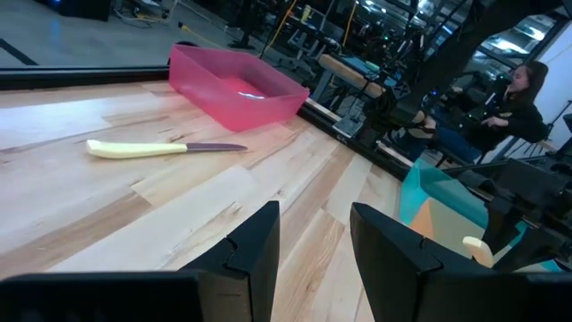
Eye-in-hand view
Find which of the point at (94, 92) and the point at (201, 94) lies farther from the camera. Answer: the point at (201, 94)
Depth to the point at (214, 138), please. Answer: 43.8 cm
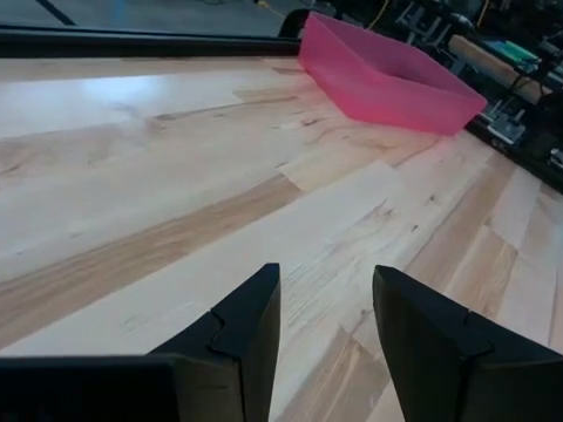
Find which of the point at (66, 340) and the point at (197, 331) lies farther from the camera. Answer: the point at (66, 340)
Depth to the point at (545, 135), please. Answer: 60.1 cm
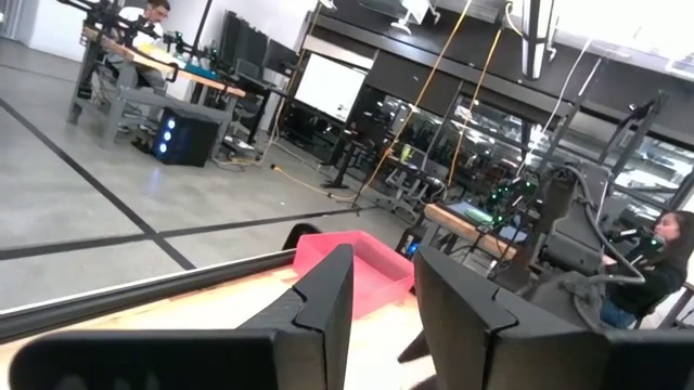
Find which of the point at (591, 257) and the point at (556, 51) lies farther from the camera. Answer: the point at (556, 51)
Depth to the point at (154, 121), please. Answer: 328.0 cm
